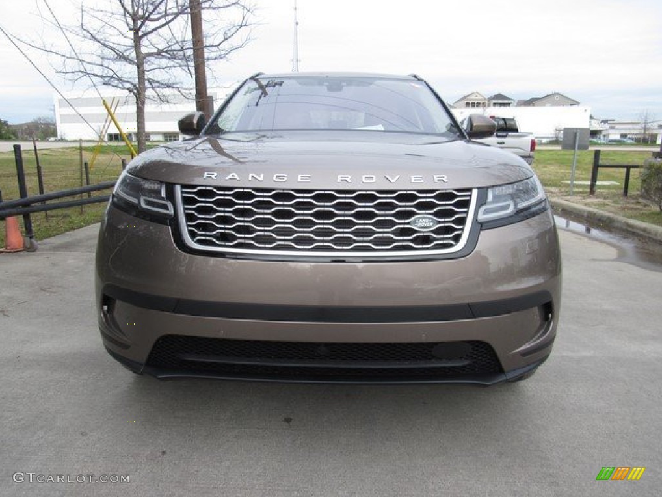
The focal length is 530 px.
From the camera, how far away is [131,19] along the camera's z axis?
8.91 metres

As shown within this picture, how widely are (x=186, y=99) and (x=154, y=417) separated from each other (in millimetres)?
9691

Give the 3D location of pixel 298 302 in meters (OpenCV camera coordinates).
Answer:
(-0.12, 0.20, 1.97)

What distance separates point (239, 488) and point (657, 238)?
7.22 m

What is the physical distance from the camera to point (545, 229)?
2274 mm

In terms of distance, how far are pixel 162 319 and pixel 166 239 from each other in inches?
12.3

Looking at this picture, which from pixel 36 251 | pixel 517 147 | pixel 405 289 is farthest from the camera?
pixel 517 147

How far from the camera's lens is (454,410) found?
2.70 meters

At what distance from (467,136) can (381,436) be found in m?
1.94

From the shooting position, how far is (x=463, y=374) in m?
2.16

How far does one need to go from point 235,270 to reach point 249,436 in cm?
90

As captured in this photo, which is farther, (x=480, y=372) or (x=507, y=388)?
(x=507, y=388)

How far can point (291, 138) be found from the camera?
2.68 metres

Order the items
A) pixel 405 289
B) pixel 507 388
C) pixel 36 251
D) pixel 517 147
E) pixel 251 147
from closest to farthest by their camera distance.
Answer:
1. pixel 405 289
2. pixel 251 147
3. pixel 507 388
4. pixel 36 251
5. pixel 517 147

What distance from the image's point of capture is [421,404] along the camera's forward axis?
9.01ft

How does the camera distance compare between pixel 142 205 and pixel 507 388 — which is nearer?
pixel 142 205

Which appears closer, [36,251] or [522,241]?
[522,241]

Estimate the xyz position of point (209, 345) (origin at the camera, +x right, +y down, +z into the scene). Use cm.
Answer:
(-49, 39, 212)

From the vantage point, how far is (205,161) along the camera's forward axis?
2.25m

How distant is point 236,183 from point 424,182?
744mm

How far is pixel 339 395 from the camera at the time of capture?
2.83 metres

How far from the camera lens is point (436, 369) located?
2.12m

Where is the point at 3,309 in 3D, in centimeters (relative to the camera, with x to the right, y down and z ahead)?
(-253, 47, 409)
